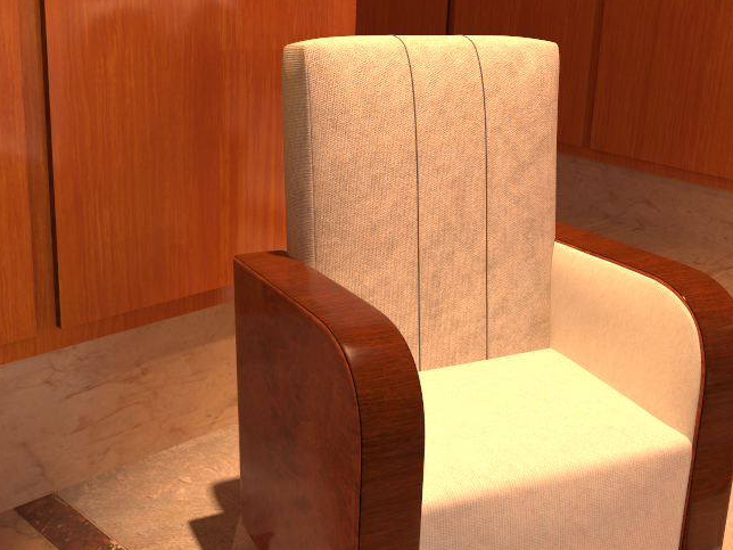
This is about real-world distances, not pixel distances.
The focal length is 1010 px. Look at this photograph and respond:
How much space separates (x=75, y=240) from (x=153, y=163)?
0.72ft

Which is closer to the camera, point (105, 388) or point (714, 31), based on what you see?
point (105, 388)

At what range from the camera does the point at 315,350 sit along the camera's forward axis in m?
1.51

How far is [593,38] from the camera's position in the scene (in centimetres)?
410

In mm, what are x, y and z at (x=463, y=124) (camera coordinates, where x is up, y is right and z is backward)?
(274, 178, -1825)

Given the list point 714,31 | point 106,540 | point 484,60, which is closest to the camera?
point 484,60

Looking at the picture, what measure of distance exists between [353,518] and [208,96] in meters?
1.01

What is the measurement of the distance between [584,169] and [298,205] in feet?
9.06

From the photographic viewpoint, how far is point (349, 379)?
1406mm

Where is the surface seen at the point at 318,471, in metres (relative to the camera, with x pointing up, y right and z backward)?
(-0.30, -0.07, -1.56)

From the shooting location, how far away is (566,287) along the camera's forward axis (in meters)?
1.96

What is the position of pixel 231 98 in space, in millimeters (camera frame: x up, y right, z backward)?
(374, -286, -2135)

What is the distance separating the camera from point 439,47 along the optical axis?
5.96 feet

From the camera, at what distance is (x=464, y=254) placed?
1873mm

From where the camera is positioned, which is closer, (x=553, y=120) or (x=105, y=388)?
(x=553, y=120)

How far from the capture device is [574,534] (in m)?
1.62

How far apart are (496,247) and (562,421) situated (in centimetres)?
37

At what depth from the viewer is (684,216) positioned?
158 inches

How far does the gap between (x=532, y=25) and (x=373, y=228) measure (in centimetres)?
278

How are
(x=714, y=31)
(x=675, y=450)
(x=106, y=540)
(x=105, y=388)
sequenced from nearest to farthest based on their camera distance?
(x=675, y=450), (x=106, y=540), (x=105, y=388), (x=714, y=31)

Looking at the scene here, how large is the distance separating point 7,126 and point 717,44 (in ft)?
9.14

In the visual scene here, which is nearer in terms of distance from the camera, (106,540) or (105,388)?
(106,540)

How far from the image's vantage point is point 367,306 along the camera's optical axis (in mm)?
1545
